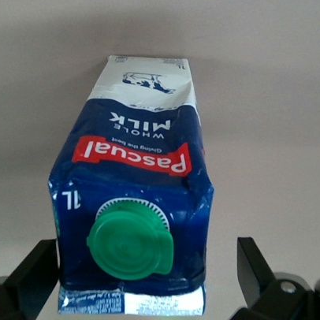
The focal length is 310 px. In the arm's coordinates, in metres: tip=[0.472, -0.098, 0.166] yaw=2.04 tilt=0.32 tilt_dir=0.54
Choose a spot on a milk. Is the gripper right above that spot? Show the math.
Milk: pixel (139, 154)
Spot straight below the gripper: (146, 243)
Error right in the image ≈ -0.002 m
Error up in the image ≈ 0.050 m
Image right, in the arm's axes = (cos(yaw), sin(yaw)) = (cos(2.04), sin(2.04)) = (-0.452, 0.892)
Image up, in the arm's axes = (-sin(yaw), cos(yaw)) = (-0.892, -0.452)
Move = error right × image right + error up × image up = -0.002 × (-0.452, 0.892) + 0.050 × (-0.892, -0.452) = (-0.044, -0.024) m
Target = tip + move = (0.472, -0.098) + (-0.044, -0.024) = (0.428, -0.122) m
Length of the move = √((-0.044)² + (-0.024)²) = 0.050 m
Lined up (within 0.02 m)? 0.050 ≥ 0.02, so no
